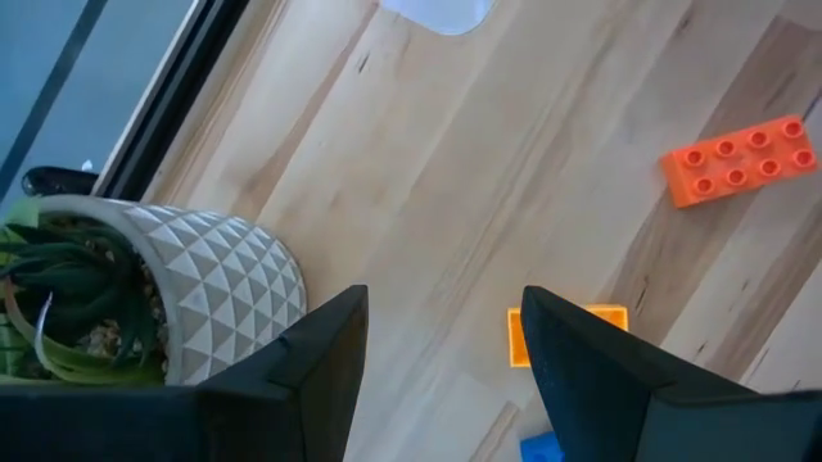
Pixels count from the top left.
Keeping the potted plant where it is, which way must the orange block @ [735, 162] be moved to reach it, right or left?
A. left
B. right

A

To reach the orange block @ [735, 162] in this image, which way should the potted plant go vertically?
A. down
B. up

B

